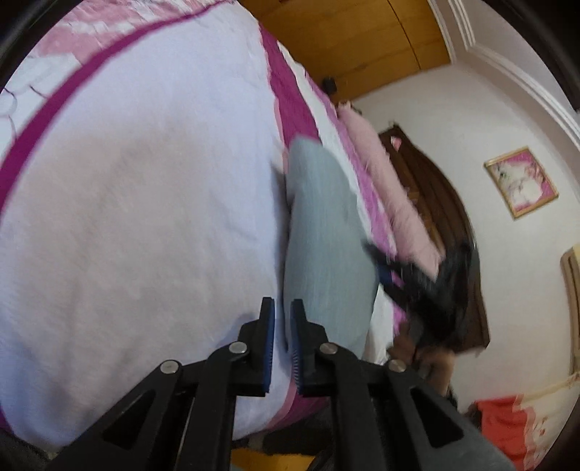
Q1. Depth reading at the pants at x=322, y=246, in m?
A1. 0.185 meters

Q2. Please estimate how far the surface at x=450, y=203 lies from the surface at x=360, y=128. Measure in m.
A2. 0.894 meters

Q3. I need to know which of the surface at x=158, y=113 and the surface at x=196, y=129 is farther from the camera.
A3. the surface at x=196, y=129

